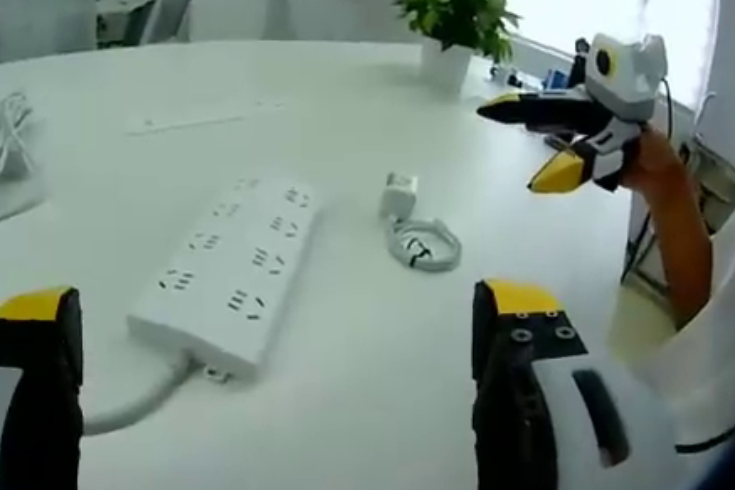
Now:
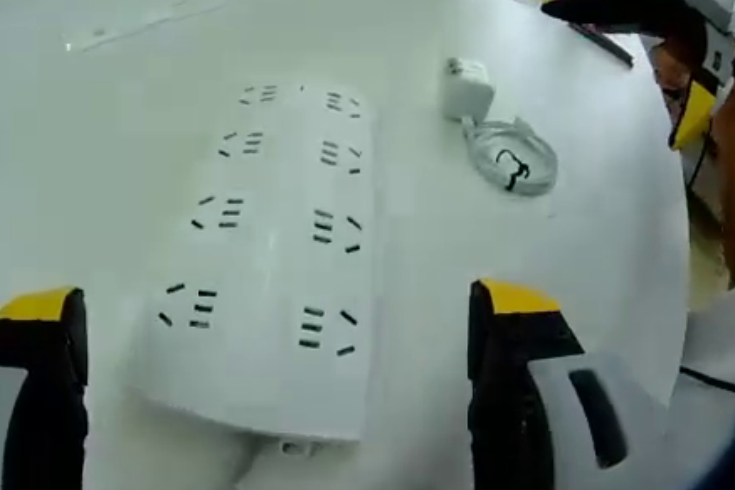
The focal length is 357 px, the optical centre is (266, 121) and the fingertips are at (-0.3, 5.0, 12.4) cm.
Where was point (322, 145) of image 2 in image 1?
[274, 218]
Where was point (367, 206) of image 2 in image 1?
[292, 254]
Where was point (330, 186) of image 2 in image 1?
[271, 238]
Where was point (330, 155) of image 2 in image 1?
[276, 224]
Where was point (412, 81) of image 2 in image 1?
[364, 190]
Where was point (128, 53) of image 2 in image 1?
[167, 143]
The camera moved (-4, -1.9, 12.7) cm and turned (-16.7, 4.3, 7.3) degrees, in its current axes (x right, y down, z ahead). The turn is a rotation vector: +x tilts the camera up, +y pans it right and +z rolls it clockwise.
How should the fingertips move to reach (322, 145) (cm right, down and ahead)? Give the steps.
Same point in image 1: (274, 218)
Lens distortion: small
Corrected for the turn = (274, 218) rotated by (16.7, -4.3, -7.3) degrees = (253, 112)
Shift in x = 253 - 322 = -69 px
Pixels from centre = 253 - 266 = -13 px
Depth = (focal length * move right - pixels from centre * move ahead) / shift = (357 * (-4) - (-13) * 12.7) / (-69) = (-1428 - (-165.1)) / (-69) = -1262.9 / (-69) = 18.3 cm
Right of the camera = (x - centre x) * depth / focal length = (322 - 266) * 18.3 / 357 = 2.9 cm
Down from the camera = (y - centre y) * depth / focal length = (145 - 121) * 18.3 / 357 = 1.2 cm
Offset = (right, down, depth) - fingertips = (2.9, 1.2, 18.3) - (-0.3, 5.0, 12.4) = (3.2, -3.8, 5.9) cm
Between the fingers? no
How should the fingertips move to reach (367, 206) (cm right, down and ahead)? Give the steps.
Same point in image 1: (292, 254)
Lens distortion: small
Corrected for the turn = (292, 254) rotated by (16.7, -4.3, -7.3) degrees = (274, 142)
Shift in x = 274 - 367 = -93 px
Pixels from centre = 274 - 266 = 8 px
Depth = (focal length * move right - pixels from centre * move ahead) / shift = (357 * (-4) - 8 * 12.7) / (-93) = (-1428 - 101.6) / (-93) = -1529.6 / (-93) = 16.4 cm
Right of the camera ~ 4.9 cm
Down from the camera ~ 4.1 cm
Offset = (right, down, depth) - fingertips = (4.9, 4.1, 16.4) - (-0.3, 5.0, 12.4) = (5.2, -0.9, 4.0) cm
Between the fingers? no
